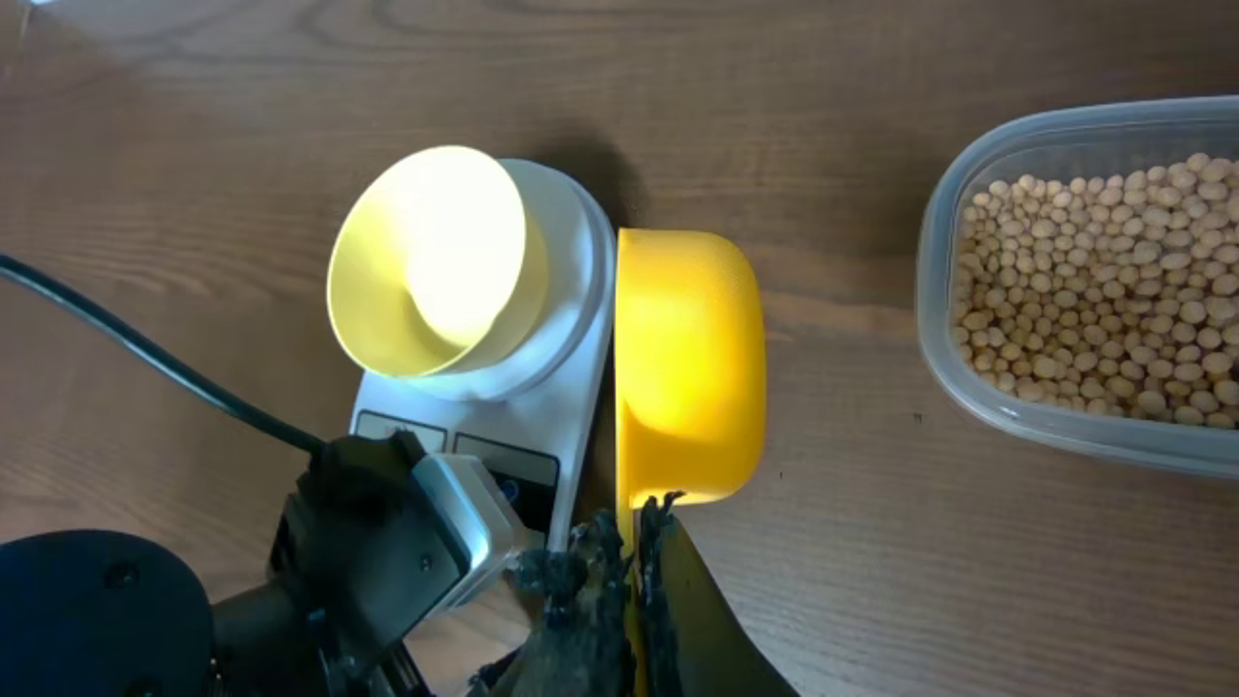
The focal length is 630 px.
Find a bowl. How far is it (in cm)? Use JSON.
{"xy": [430, 262], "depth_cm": 35.2}
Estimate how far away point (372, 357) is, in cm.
31.1
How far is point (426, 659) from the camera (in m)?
0.344
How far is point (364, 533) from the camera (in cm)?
20.5
